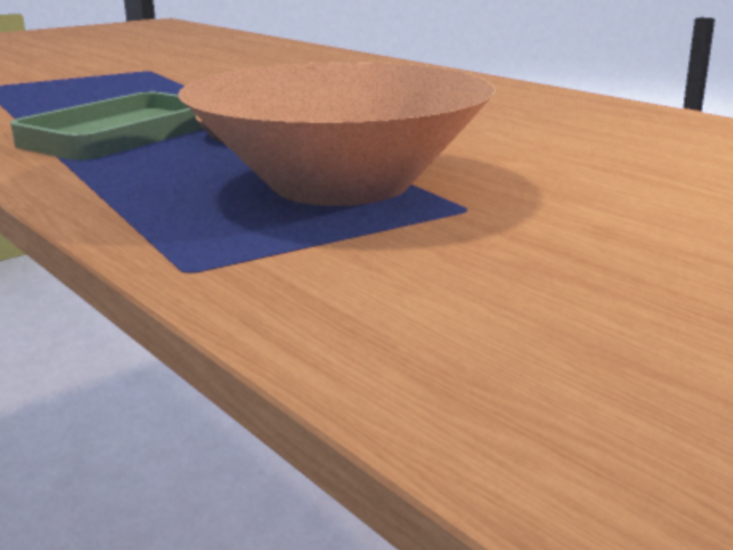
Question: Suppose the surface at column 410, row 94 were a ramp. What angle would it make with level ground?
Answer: 50°

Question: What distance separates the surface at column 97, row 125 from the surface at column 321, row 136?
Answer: 0.373 m

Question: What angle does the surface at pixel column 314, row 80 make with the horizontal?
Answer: 51°

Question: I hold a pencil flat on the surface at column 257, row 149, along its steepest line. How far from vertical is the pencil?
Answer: 40°

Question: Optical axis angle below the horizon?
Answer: 23°

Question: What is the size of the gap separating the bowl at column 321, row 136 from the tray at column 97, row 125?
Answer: 0.119 m

